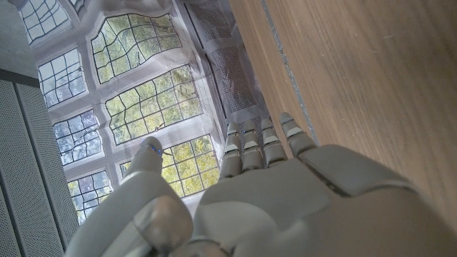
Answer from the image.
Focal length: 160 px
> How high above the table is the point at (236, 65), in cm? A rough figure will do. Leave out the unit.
5
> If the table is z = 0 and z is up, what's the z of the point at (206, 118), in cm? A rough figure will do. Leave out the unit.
21
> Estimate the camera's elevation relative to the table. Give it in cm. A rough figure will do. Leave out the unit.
14
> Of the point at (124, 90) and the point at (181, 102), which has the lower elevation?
point at (181, 102)
